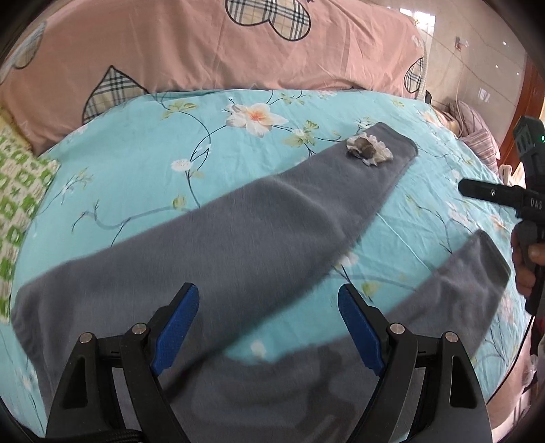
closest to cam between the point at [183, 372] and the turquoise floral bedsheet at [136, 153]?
the point at [183, 372]
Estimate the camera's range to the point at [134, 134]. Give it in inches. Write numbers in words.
thirteen inches
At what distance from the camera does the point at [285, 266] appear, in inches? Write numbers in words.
eight inches
